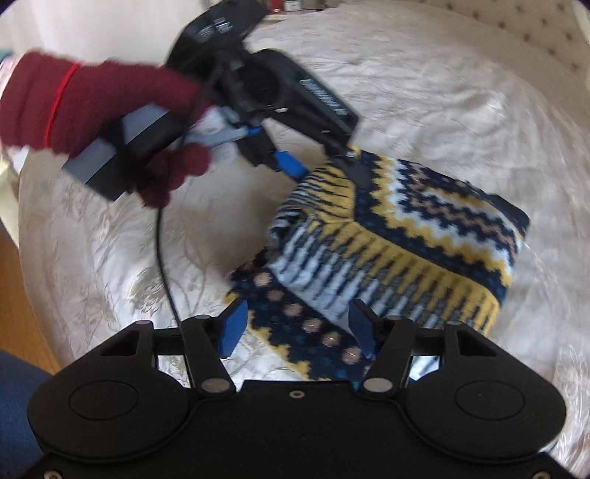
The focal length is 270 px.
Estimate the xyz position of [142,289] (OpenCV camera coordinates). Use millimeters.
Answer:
(-155, 46, 239)

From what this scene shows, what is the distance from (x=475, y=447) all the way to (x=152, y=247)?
0.976ft

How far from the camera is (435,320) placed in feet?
0.566

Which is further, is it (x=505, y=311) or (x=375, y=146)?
(x=375, y=146)

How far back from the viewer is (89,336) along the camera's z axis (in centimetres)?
22.8

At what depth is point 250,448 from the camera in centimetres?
3.9

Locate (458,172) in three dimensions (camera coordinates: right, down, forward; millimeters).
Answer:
(216, -96, 320)

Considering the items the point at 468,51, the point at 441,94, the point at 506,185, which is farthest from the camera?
the point at 468,51

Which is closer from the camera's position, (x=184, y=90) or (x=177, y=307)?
(x=184, y=90)

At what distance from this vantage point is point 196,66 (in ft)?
0.470

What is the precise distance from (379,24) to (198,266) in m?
1.141

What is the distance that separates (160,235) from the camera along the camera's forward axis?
0.269m

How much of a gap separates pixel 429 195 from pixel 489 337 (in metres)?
0.148

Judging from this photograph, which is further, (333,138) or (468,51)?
(468,51)

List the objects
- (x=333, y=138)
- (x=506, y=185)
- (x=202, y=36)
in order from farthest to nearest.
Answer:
(x=506, y=185)
(x=333, y=138)
(x=202, y=36)

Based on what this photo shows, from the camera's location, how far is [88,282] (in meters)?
0.254

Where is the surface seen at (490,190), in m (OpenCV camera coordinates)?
(0.258, -0.071, 0.301)

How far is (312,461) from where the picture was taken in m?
0.036

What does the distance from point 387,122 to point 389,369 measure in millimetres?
406

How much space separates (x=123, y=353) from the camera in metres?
0.071

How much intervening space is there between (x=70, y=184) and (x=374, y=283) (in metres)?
0.450

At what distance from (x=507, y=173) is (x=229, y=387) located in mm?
441

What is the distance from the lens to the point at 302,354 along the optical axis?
189mm
